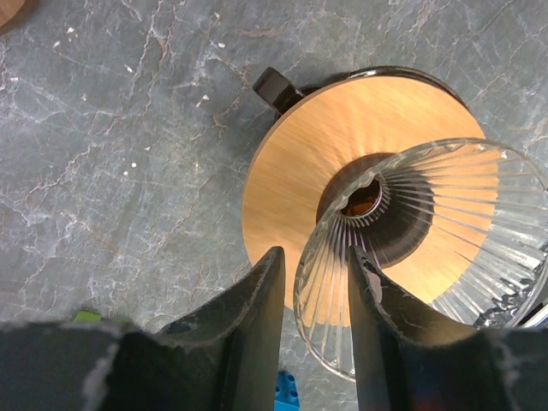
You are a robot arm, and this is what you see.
Query: gripper to the round wooden collar located at (376, 115): go left or go right? Reply in plain English.
Result: Looks like right.
Query: Would moving the gripper 8 centimeters in its pointing direction leave it still before the round wooden collar located at (376, 115)? Return a boolean.
Result: False
